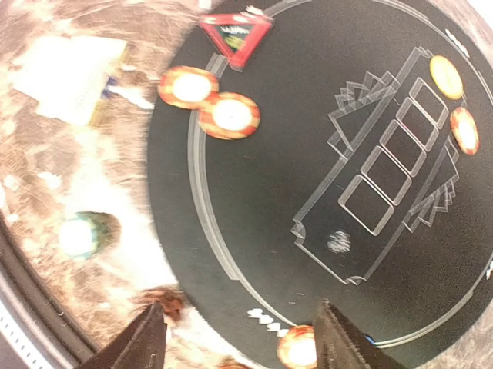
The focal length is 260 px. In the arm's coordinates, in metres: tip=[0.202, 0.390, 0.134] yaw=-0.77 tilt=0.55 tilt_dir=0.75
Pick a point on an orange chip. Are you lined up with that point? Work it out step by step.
Orange chip: at (464, 131)
Spot straight below the gripper: (236, 262)
Gap right in the picture ≈ 0.254 m
Gap up in the picture ≈ 0.124 m
Picture right, in the arm's axes = (cos(yaw), sin(yaw)) = (cos(-0.77), sin(-0.77)) = (0.718, -0.696)
Picture up, in the arm's axes = (-sin(yaw), cos(yaw)) = (0.696, 0.718)
Move = gap right * picture right + gap up * picture up = 0.254 * (0.718, -0.696) + 0.124 * (0.696, 0.718) = (0.269, -0.088) m
Target = tip + move = (0.202, 0.390) + (0.269, -0.088) = (0.471, 0.302) m
Length of the move = sqrt(0.269^2 + (-0.088)^2) = 0.283 m
Lined up (within 0.02 m)? 0.283 >= 0.02, so no
